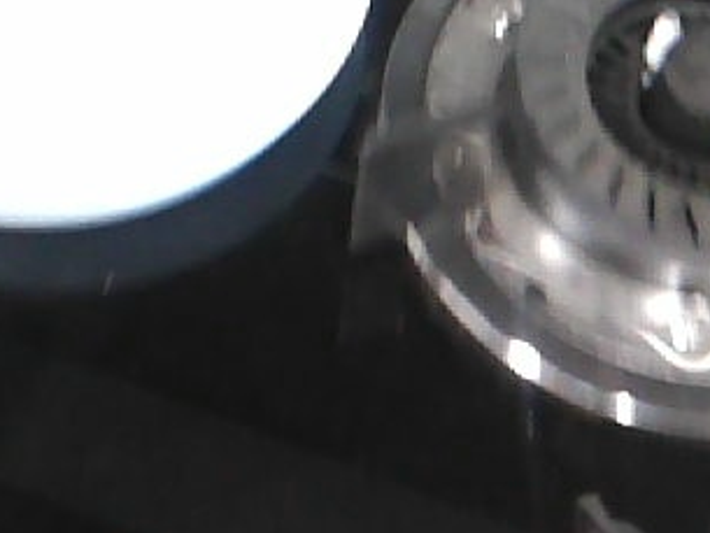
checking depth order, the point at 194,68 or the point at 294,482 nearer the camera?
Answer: The point at 294,482.
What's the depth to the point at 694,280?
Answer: 0.299 m.
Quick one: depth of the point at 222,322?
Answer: 0.310 m.
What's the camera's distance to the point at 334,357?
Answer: 0.308 m.
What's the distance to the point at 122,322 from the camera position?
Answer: 0.307 m.
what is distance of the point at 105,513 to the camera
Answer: 0.284 m.
